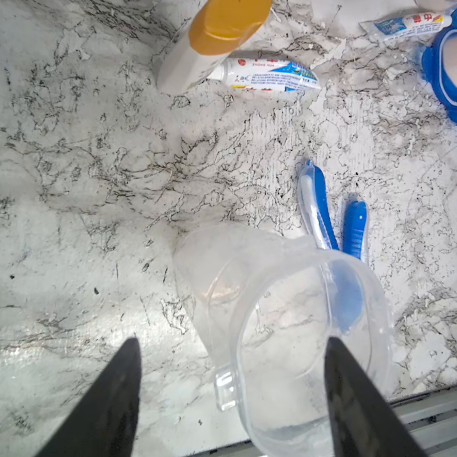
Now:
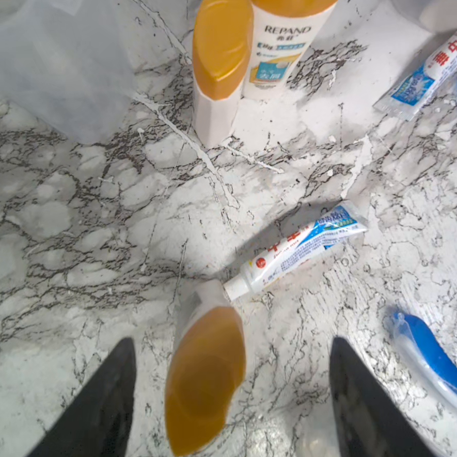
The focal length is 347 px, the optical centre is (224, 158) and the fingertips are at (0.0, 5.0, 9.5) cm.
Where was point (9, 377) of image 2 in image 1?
out of view
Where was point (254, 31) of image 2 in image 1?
out of view
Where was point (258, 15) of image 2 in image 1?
out of view
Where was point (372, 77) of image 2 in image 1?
[367, 4]
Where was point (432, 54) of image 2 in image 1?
[411, 14]
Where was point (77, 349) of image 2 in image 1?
[64, 38]
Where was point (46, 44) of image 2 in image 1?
out of view
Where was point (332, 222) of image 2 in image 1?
[301, 69]
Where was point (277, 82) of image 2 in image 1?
out of view
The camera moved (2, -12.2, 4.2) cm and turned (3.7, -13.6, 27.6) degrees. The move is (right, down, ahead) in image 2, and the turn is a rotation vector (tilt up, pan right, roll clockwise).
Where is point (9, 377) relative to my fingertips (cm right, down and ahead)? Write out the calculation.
Match in image 1: out of view, so can't triangulate
Depth ≈ 20.1 cm
Right of the camera ≈ -12.6 cm
Down from the camera ≈ 11.9 cm
From the fingertips = (right, down, depth) - fingertips = (-12.6, 11.9, 20.1) - (0.0, 5.0, 9.5) = (-12.6, 6.9, 10.6) cm
Between the fingers? no
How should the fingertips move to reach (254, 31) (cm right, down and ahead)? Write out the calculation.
Match in image 1: out of view, so can't triangulate
Depth ≈ 16.7 cm
Right of the camera ≈ 1.4 cm
Down from the camera ≈ -5.7 cm
From the fingertips = (right, down, depth) - fingertips = (1.4, -5.7, 16.7) - (0.0, 5.0, 9.5) = (1.4, -10.7, 7.2) cm
Between the fingers? no
